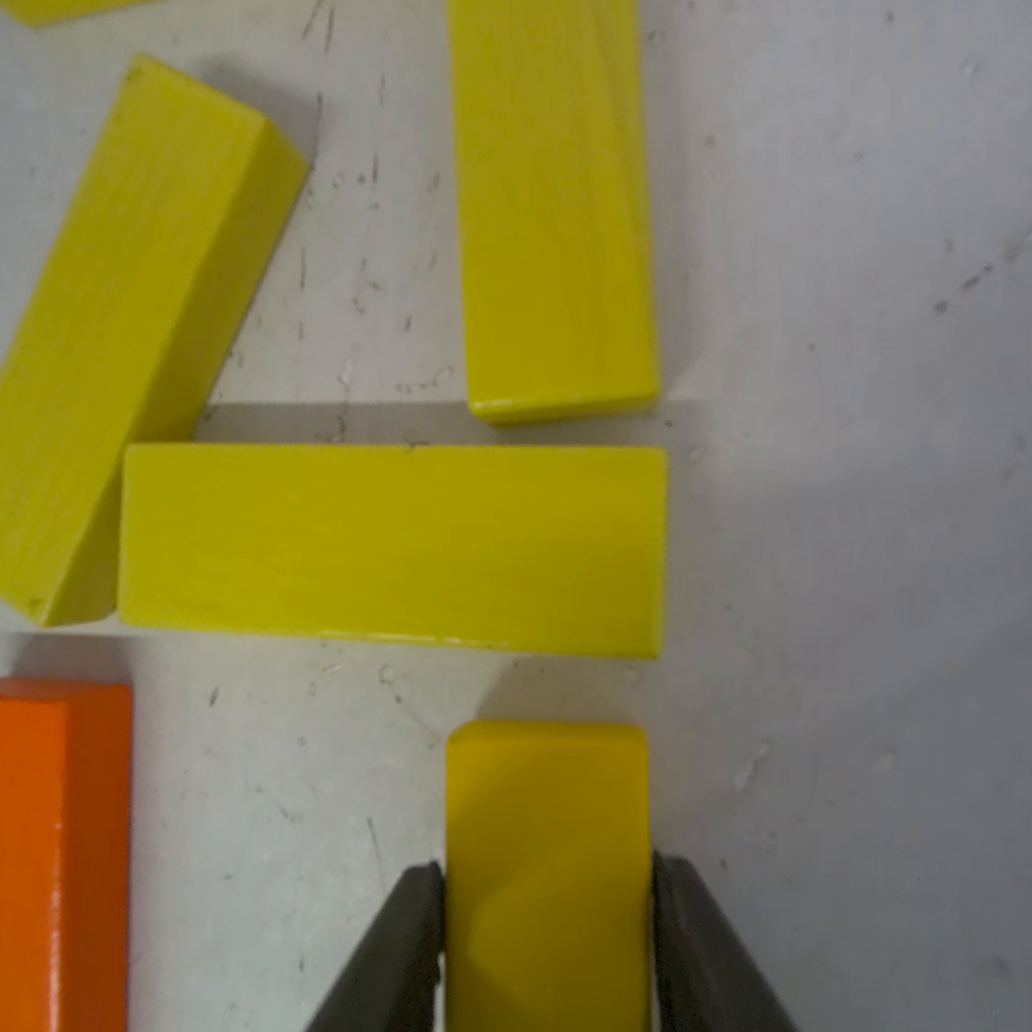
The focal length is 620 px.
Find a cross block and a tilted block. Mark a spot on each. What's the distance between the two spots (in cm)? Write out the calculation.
Cross block: at (391, 550), depth ~ 9.7 cm
Tilted block: at (115, 337), depth ~ 10.6 cm
Difference across the image ~ 6.0 cm
Depth difference = 10.6 - 9.7 = 0.9 cm
Total distance = sqrt(difference across the image**2 + depth difference**2) = sqrt(6.0**2 + 0.9**2) = 6.1 cm
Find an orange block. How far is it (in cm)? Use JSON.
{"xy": [28, 894], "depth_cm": 10.7}
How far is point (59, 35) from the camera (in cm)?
12.4
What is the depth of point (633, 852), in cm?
8.8
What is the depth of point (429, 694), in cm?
11.0
